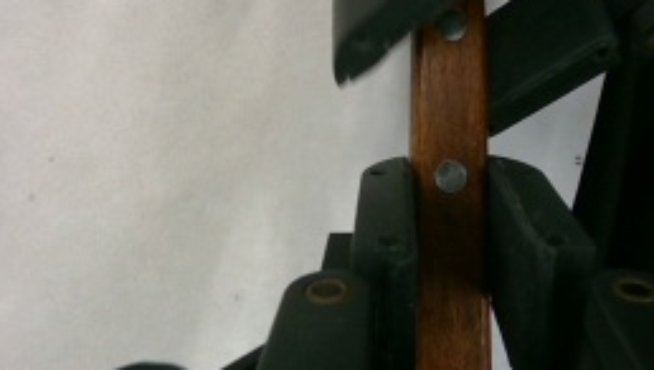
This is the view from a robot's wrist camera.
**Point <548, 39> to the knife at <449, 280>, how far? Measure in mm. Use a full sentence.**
In the real scene, point <548, 39> and the knife at <449, 280> are separated by 50 millimetres, point to point.

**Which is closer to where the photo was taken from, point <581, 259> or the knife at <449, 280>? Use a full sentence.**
Of the two, point <581, 259> and the knife at <449, 280>, the one nearest the camera is point <581, 259>.

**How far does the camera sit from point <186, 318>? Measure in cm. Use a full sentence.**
In this image, the depth of point <186, 318> is roughly 15.0 centimetres.

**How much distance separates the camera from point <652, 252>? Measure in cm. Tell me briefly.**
The distance between the lens and point <652, 252> is 19.9 centimetres.

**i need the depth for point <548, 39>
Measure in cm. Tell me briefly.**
The distance from the camera to point <548, 39> is 9.9 centimetres.

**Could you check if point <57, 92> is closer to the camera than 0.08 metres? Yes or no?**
no

